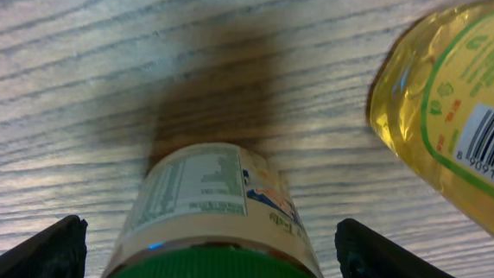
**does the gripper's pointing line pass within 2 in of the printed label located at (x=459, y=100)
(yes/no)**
No

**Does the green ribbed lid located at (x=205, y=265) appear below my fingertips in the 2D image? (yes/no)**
Yes.

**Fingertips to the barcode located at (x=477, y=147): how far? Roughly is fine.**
The separation between the fingertips and the barcode located at (x=477, y=147) measures 3 in.

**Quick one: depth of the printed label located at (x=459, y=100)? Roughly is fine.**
From where the picture was taken, the printed label located at (x=459, y=100) is about 3 in away.

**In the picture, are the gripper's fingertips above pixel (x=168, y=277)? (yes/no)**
Yes.

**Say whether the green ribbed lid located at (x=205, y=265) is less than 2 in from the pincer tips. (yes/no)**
Yes

